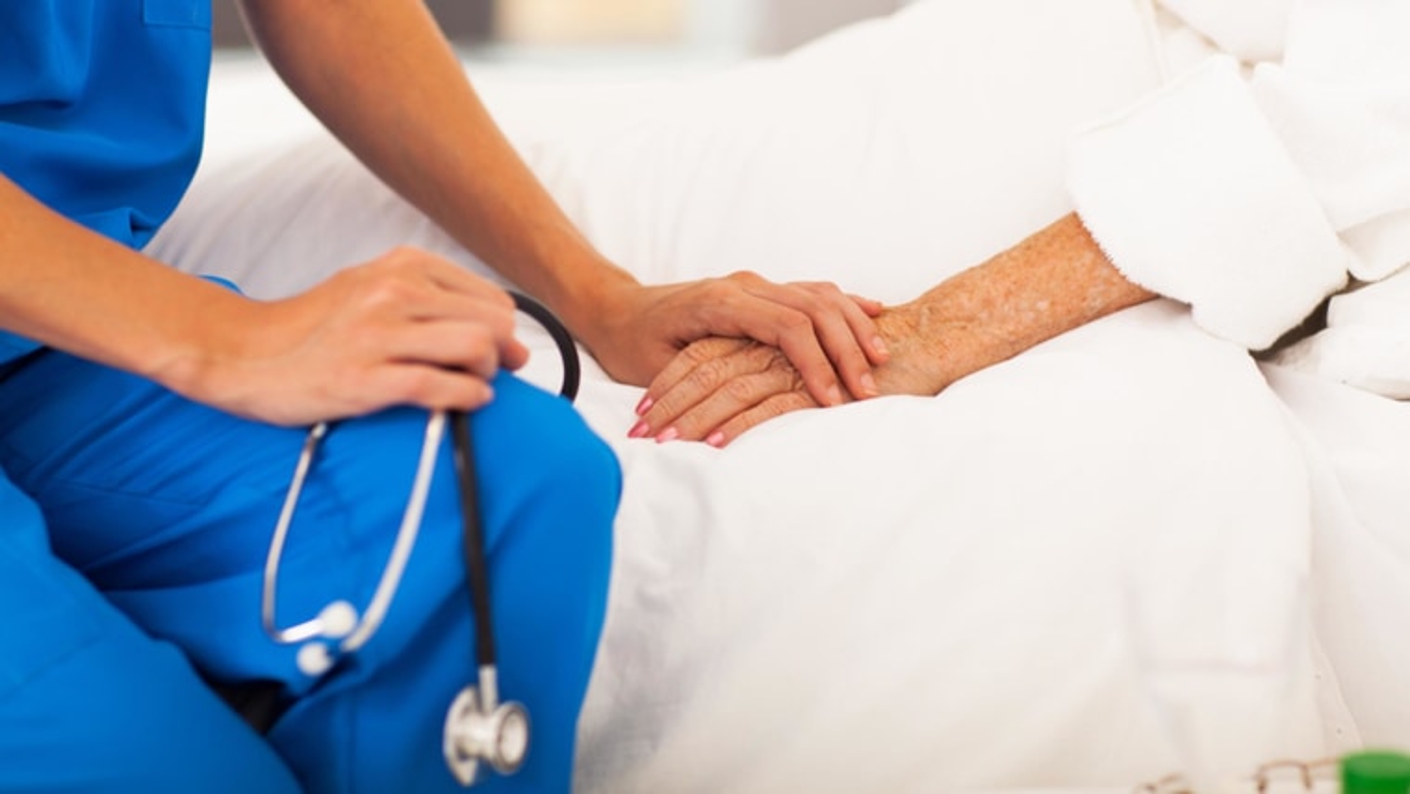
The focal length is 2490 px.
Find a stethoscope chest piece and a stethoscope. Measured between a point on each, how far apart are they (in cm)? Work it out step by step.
Stethoscope chest piece: pixel (483, 735), depth ~ 110.4 cm
Stethoscope: pixel (353, 627), depth ~ 112.2 cm
Offset across the image ~ 7.6 cm
Depth offset = 112.2 - 110.4 = 1.8 cm
Distance = sqrt(offset across the image**2 + depth offset**2) = sqrt(7.6**2 + 1.8**2) = 7.8 cm
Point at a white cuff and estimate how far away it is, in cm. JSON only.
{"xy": [1206, 206], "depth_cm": 143.0}
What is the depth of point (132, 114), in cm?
144.5
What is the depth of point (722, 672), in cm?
129.1
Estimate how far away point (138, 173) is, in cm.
143.6
